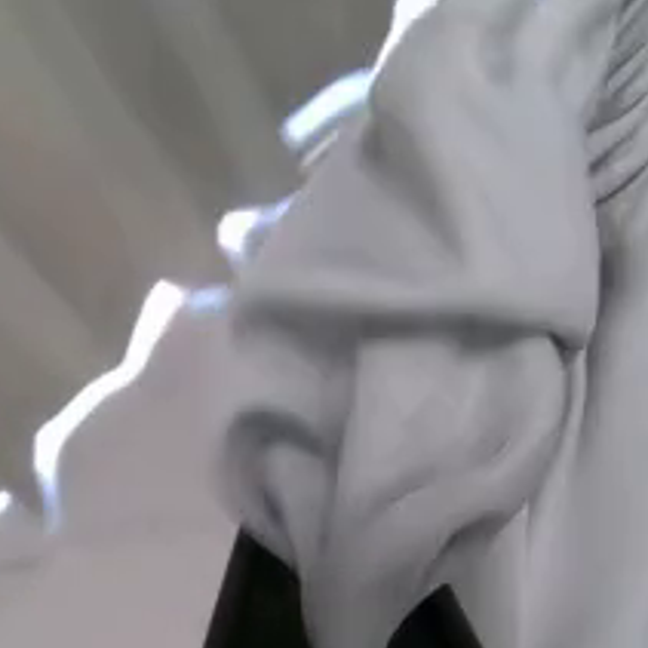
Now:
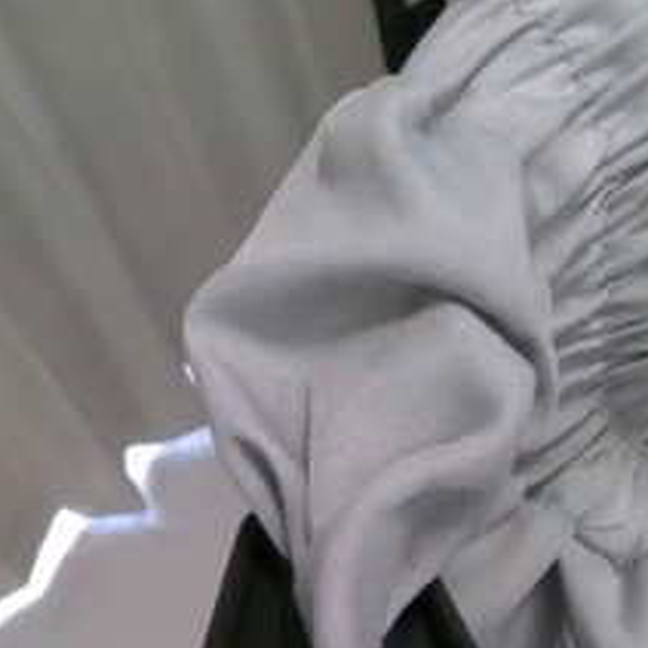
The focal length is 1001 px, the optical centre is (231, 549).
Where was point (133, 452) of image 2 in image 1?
[228, 221]
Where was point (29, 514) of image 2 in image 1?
[122, 288]
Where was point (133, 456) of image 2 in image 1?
[227, 224]
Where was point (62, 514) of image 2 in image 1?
[159, 287]
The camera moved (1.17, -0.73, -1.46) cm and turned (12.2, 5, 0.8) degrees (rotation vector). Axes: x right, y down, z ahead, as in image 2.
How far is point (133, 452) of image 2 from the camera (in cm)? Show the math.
In image 1: (228, 221)
Lens distortion: small
With the camera's turn undone = (228, 221) rotated by (-12.2, -5, -0.8) degrees = (139, 445)
Shift in y = 445 - 452 = -7 px, too small to triangulate
Depth by eye ≈ 151.6 cm
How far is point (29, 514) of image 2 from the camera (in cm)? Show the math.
In image 1: (122, 288)
Lens distortion: small
With the camera's turn undone = (122, 288) rotated by (-12.2, -5, -0.8) degrees = (35, 507)
Shift in y = 507 - 514 = -7 px, too small to triangulate
Depth by eye ≈ 144.0 cm
